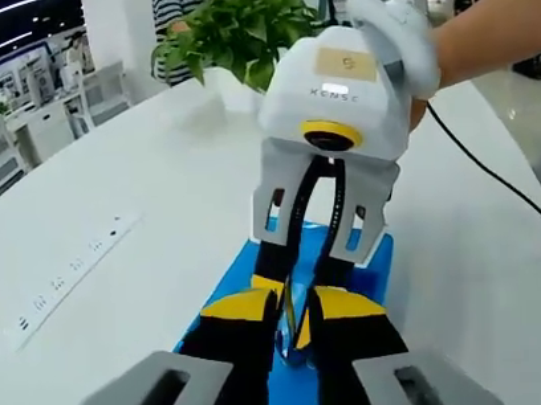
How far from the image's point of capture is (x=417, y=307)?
213 mm

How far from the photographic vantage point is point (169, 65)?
50.2cm

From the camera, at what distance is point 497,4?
118mm

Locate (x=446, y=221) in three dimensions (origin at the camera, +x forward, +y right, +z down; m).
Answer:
(0.281, 0.202, 0.029)

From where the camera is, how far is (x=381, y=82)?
0.10m

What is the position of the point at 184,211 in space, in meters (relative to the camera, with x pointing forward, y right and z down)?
(0.383, -0.120, 0.014)

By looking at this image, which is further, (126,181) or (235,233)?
(126,181)

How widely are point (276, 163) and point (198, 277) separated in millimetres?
176

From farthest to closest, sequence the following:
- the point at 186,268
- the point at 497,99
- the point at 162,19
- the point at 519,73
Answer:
the point at 519,73 > the point at 497,99 > the point at 162,19 > the point at 186,268

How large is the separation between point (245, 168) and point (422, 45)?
0.38 metres

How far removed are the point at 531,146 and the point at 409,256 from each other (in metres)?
2.58

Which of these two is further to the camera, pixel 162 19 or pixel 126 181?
pixel 162 19

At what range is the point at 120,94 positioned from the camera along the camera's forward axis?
2.19 meters

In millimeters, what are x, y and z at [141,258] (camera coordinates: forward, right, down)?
(317, -159, 73)

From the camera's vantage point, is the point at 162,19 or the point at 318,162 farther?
the point at 162,19

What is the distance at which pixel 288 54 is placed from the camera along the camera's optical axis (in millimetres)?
110

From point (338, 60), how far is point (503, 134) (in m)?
0.53

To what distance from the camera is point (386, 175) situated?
153mm

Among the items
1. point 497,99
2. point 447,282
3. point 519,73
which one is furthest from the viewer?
point 519,73

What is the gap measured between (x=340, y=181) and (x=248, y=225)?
0.19 meters

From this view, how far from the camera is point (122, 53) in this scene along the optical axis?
238.2 cm

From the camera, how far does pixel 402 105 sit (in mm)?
110

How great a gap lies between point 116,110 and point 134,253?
2286 mm
